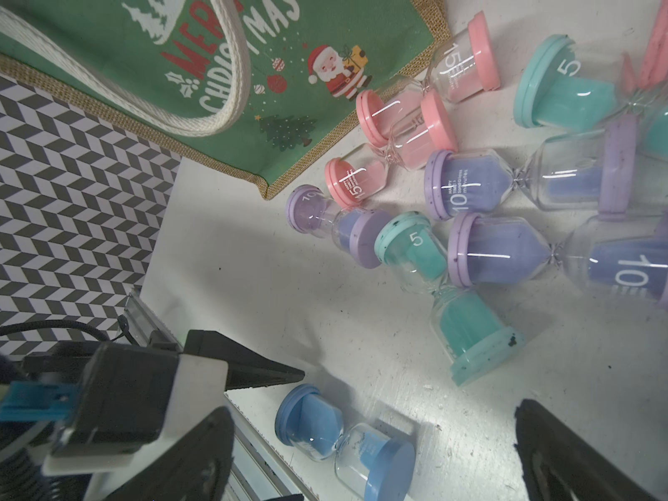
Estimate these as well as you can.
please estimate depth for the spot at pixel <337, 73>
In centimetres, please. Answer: 25.4 cm.
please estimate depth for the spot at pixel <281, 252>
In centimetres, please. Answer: 32.8 cm.
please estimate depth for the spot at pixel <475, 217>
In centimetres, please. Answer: 15.9 cm.
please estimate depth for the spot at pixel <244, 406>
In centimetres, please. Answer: 29.9 cm.
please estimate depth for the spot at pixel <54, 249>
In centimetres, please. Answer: 57.2 cm.
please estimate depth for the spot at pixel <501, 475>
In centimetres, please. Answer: 14.1 cm.
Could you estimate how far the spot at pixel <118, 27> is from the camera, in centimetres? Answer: 19.1 cm.
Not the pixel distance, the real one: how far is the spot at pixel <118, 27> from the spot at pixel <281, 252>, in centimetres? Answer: 20.5 cm.
